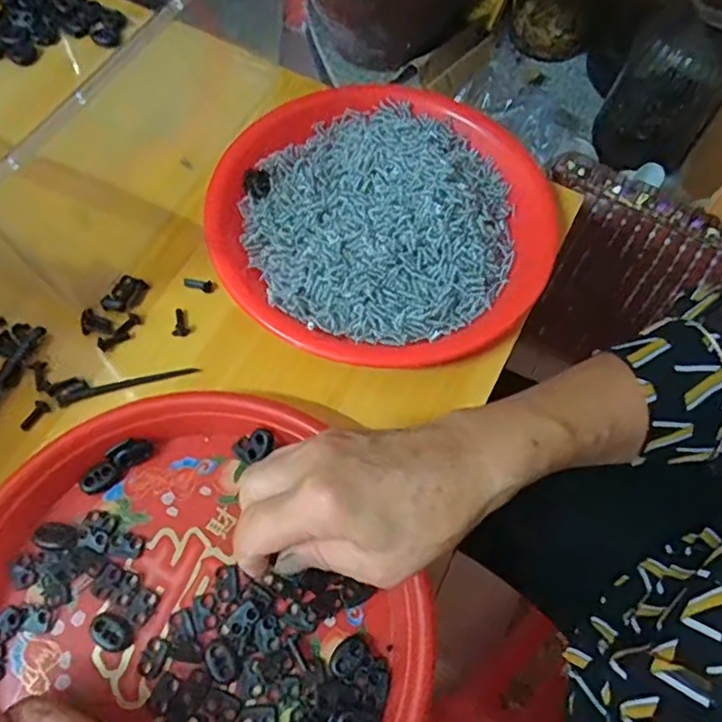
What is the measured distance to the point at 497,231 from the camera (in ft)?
1.37

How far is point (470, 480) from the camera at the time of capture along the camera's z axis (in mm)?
256

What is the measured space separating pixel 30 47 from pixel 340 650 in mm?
507

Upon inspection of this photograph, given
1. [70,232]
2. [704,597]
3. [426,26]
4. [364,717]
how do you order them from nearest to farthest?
[704,597]
[364,717]
[70,232]
[426,26]

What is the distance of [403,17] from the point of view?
1.00 meters

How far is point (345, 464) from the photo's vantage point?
0.838 ft

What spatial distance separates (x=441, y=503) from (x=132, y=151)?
14.15 inches

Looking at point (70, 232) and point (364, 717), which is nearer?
point (364, 717)

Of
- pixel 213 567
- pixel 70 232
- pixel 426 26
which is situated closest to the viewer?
pixel 213 567

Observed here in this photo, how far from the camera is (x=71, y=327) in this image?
383 millimetres

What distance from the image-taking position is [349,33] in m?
1.05

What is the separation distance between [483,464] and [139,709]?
206 millimetres

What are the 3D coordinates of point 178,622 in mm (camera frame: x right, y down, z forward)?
(-94, 134, 314)

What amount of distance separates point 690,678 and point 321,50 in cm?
117.4

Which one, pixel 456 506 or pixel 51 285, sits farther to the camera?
pixel 51 285

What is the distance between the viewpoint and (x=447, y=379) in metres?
0.38

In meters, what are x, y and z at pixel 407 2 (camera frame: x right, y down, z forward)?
(0.076, -0.587, 0.999)

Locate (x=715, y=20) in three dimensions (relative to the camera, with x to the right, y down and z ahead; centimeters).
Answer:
(47.3, -45.4, 81.5)

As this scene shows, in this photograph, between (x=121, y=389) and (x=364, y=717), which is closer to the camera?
(x=364, y=717)

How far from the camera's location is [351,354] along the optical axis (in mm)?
362

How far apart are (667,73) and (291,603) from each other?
3.382 ft

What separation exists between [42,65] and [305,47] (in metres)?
0.88

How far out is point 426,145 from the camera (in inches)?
16.79
